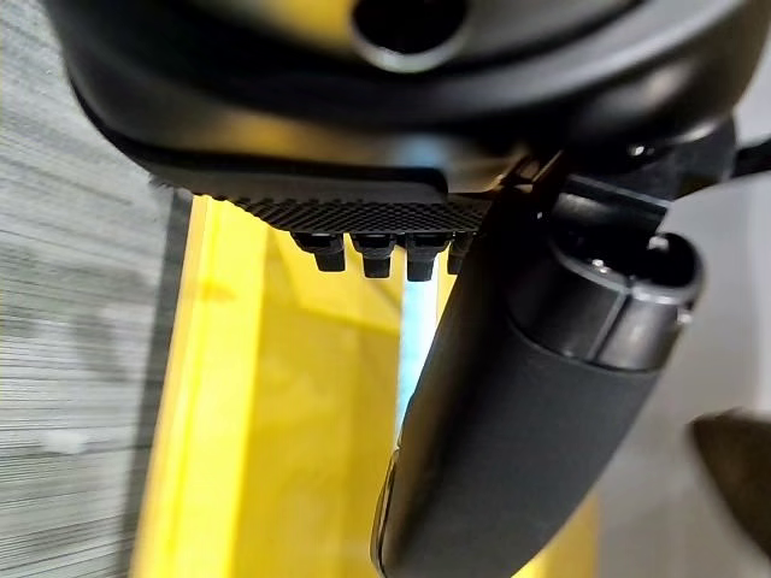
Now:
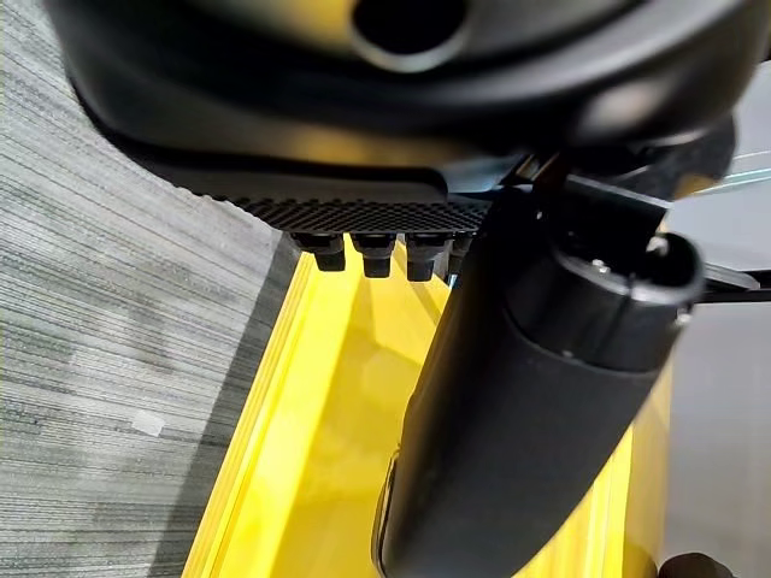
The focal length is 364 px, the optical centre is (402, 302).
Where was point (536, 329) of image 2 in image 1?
on the gripper
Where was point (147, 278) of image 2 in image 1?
[18, 287]
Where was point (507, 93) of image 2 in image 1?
on the gripper
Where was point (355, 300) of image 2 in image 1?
[267, 266]
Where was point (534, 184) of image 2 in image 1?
on the gripper
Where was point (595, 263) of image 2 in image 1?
on the gripper
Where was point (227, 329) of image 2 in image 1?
[131, 324]
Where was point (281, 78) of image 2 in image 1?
on the gripper
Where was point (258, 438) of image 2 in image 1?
[184, 432]
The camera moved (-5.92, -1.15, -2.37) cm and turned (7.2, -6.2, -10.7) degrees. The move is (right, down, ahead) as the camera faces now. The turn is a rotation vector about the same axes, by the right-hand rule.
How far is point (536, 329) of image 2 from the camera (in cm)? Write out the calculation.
Same point in image 1: it moves with the camera, so can't triangulate
Estimated depth ≈ 6.5 cm
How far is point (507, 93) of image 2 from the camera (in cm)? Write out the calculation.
Same point in image 1: it moves with the camera, so can't triangulate
Estimated depth ≈ 4.9 cm
